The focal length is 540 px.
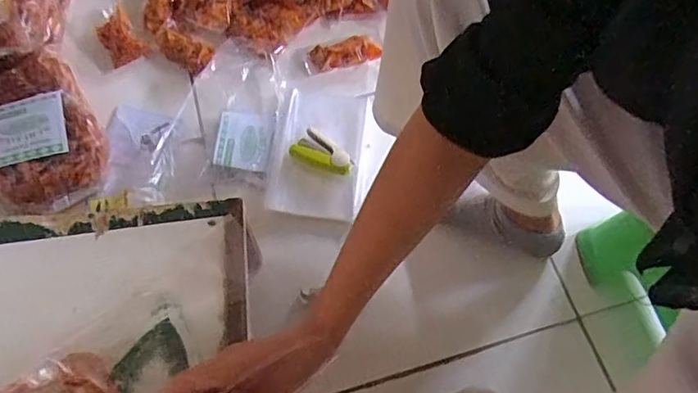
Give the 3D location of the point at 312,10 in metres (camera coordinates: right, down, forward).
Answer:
(-0.058, -0.295, 0.848)

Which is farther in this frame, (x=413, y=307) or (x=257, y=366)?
(x=413, y=307)

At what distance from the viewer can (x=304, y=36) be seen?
844 millimetres

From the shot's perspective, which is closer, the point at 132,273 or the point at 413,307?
the point at 132,273

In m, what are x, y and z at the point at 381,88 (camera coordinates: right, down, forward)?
(0.038, -0.126, 0.626)

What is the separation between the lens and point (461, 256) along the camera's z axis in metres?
0.685

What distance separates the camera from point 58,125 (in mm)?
727

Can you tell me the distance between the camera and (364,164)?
738mm

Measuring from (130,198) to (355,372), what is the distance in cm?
35.8

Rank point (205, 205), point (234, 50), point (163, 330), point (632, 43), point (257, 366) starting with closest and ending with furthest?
1. point (632, 43)
2. point (257, 366)
3. point (163, 330)
4. point (205, 205)
5. point (234, 50)

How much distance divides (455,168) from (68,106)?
1.966ft

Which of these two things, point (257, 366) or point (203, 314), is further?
point (203, 314)

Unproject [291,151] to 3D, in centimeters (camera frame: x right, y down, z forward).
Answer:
(-7.8, -6.2, 72.9)

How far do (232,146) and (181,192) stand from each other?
0.309 feet

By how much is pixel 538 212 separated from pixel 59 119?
2.080 feet

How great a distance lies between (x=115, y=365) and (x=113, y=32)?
58.3 cm

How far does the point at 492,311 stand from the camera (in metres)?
0.666

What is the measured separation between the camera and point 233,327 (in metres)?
0.494

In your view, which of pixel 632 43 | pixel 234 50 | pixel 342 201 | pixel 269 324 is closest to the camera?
pixel 632 43

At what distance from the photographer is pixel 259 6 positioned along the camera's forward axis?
852 mm

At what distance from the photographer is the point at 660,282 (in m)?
0.431

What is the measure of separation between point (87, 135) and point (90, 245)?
284mm

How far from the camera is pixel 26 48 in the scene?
0.774m
